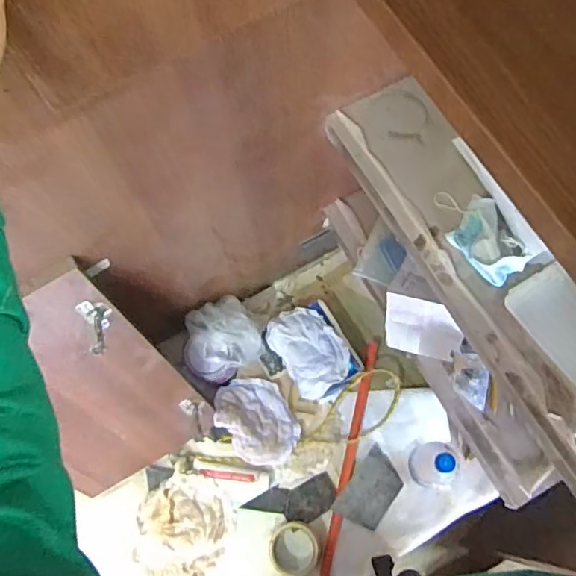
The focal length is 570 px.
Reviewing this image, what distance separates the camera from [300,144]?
87.4cm

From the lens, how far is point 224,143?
0.77 meters

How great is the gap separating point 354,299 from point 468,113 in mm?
836

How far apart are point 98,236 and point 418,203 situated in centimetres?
45.2

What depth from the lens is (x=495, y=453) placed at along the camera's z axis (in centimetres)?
93.3

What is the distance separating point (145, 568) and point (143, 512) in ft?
0.32

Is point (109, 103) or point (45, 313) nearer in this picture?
point (109, 103)

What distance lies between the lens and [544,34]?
1.743 ft

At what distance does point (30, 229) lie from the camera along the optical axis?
0.73 m

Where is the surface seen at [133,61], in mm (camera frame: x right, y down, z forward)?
(-146, -213, 542)

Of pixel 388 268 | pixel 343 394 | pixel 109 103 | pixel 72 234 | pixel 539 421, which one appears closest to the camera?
pixel 109 103

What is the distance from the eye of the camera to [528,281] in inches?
28.34

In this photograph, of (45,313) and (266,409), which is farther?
(266,409)

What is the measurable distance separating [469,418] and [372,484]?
0.916 feet

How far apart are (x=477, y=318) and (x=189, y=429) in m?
0.63

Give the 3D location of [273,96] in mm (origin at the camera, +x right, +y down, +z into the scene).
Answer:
(-18, -246, 734)

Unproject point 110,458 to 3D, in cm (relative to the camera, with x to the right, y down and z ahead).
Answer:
(-33.3, 32.1, 108.2)

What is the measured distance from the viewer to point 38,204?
0.69 metres

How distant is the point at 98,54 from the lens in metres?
0.51

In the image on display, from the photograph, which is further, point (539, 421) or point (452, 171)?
point (452, 171)

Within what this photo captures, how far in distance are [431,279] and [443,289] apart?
2.3cm

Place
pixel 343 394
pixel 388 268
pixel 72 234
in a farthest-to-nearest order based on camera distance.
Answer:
pixel 343 394
pixel 388 268
pixel 72 234

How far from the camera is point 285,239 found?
1.15 metres
